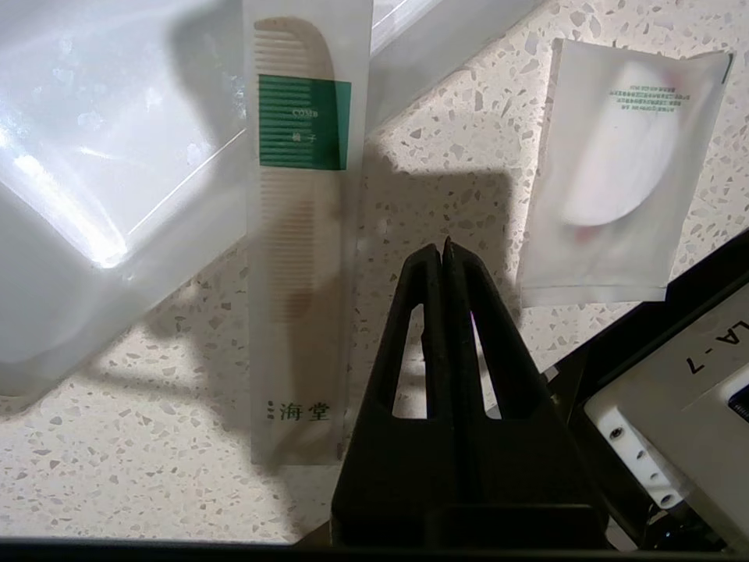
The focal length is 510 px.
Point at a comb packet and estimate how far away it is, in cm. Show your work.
Position in the image: (302, 233)
Edges: (247, 234), (356, 234)
Size in pixels = 356 − 247 = 109 px
Physical size ≈ 3.8 cm
Depth = focal length × physical size ÷ size in pixels = 510 × 3.8 ÷ 109 = 17.8 cm
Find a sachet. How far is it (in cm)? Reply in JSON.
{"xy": [621, 172], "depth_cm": 18.0}
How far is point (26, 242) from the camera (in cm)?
25.5
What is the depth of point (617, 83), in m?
0.168
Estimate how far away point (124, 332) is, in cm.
18.4
